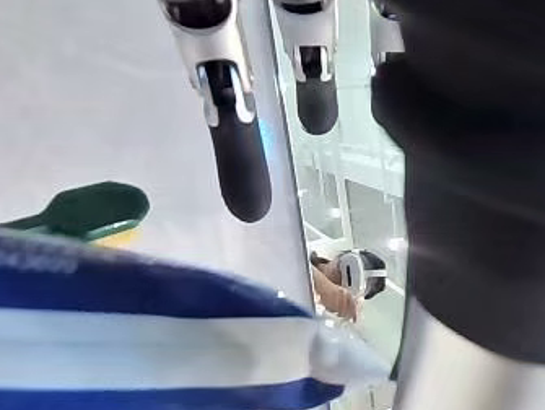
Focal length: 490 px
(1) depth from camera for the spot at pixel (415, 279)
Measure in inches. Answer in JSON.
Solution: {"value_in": 2.5}
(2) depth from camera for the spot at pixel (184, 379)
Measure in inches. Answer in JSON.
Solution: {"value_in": 3.4}
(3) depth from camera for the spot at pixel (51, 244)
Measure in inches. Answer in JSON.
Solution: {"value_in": 3.5}
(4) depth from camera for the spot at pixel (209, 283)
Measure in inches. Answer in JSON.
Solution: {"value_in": 3.6}
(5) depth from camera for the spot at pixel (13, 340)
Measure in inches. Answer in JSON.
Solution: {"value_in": 3.0}
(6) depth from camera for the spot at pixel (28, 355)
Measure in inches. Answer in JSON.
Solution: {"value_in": 3.0}
